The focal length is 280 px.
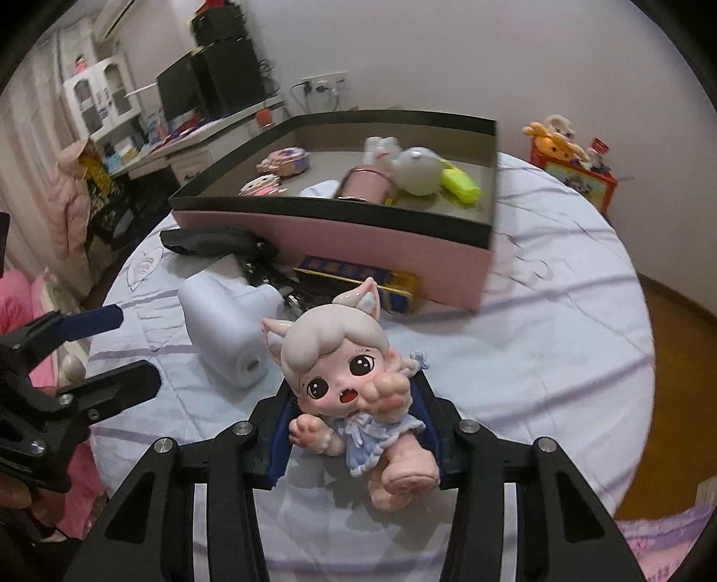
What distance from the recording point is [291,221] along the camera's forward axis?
16.5 centimetres

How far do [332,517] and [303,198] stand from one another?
0.17 meters

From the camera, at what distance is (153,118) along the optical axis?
131.3cm

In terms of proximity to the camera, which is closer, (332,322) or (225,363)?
(332,322)

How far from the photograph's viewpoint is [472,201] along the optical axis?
210 mm

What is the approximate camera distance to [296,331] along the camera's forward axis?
0.295 feet

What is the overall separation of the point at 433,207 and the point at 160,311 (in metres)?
0.25

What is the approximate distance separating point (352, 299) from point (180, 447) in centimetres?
8.0

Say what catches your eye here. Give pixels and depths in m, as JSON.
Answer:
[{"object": "doll", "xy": [345, 381], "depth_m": 0.082}]

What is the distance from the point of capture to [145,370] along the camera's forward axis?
9.2 centimetres

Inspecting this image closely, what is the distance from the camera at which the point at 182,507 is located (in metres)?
0.05

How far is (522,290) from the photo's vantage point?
154 millimetres

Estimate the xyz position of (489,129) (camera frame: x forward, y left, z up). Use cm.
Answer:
(23.9, -15.5, 20.3)

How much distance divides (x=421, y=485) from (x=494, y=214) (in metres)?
0.12

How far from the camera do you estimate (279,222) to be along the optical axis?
6.70 inches

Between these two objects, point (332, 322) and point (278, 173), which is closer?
point (332, 322)

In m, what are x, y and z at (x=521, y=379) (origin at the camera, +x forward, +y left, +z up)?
(0.119, -0.087, -0.037)
